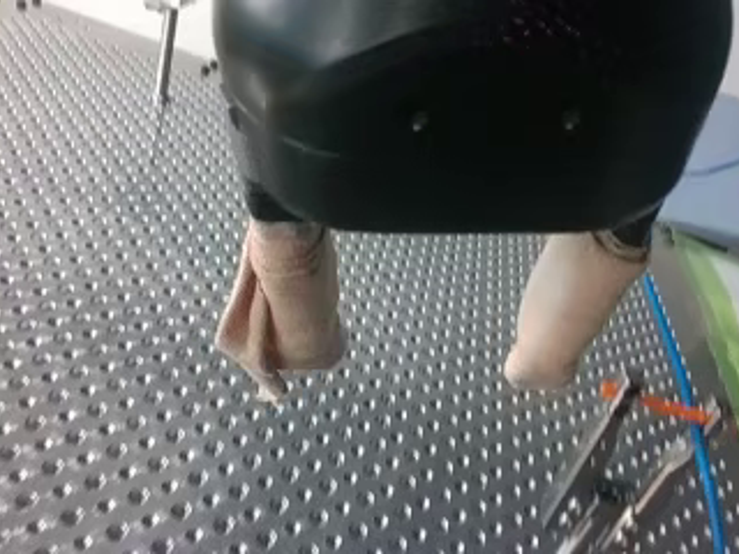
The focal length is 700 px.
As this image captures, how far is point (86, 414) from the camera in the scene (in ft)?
1.16

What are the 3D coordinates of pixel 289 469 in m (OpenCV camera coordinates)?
(-0.041, 0.101, 0.365)

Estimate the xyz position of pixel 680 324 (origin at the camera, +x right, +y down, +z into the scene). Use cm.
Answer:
(28.4, 4.3, 63.3)

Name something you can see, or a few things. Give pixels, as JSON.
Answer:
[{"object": "orange clip", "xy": [654, 405]}, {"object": "blue cable", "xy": [687, 386]}]

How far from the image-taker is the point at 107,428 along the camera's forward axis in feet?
1.15

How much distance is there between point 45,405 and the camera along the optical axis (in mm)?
351

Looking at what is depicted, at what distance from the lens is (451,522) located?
1.168 feet

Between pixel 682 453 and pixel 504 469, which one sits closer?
pixel 682 453

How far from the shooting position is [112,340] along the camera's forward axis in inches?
15.88

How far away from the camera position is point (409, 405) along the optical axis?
0.43 meters

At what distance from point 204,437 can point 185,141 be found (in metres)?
0.35

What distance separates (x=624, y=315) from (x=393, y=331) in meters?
0.24

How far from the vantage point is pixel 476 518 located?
36.3 centimetres

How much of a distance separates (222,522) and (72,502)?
0.07 m

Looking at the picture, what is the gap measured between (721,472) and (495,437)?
0.565 ft

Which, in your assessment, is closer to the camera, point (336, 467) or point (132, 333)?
point (336, 467)

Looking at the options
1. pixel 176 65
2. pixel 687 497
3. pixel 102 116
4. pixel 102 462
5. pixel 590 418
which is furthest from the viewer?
pixel 176 65

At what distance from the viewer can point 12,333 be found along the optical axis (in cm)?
38.5
